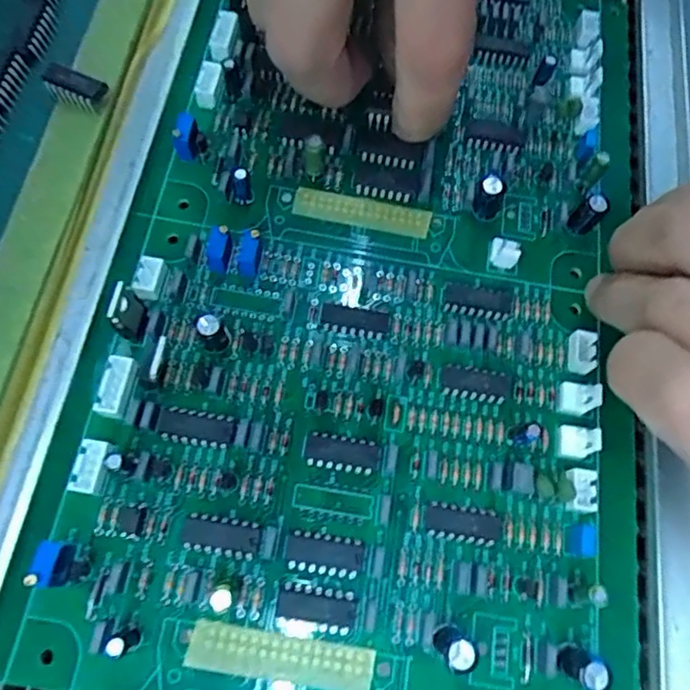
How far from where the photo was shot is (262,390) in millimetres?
158

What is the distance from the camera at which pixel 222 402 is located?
156 millimetres

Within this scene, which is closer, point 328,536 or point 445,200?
point 328,536

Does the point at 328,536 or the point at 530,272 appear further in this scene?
the point at 530,272

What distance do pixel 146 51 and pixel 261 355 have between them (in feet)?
0.350

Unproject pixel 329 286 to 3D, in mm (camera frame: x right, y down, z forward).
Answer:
(-4, -17, 171)

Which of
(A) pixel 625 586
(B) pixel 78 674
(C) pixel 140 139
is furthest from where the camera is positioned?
(C) pixel 140 139

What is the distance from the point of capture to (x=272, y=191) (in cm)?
18.0

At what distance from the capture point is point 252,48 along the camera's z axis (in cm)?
19.0

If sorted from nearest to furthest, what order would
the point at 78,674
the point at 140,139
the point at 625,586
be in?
the point at 78,674 < the point at 625,586 < the point at 140,139

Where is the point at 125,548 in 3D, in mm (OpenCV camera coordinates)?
(-53, 50, 142)

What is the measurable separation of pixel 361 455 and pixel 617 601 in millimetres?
77

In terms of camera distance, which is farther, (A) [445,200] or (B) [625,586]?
(A) [445,200]

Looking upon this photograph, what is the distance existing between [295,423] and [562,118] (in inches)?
5.31

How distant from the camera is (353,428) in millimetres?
157

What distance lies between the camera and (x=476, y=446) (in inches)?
6.18

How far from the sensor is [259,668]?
136 millimetres

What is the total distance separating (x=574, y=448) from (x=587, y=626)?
43 mm

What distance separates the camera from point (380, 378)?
162 millimetres

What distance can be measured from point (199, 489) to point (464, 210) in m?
0.113

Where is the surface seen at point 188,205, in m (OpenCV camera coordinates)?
(-0.048, -0.042, 0.178)

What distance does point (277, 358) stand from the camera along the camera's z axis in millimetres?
162

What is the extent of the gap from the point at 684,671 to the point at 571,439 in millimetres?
59
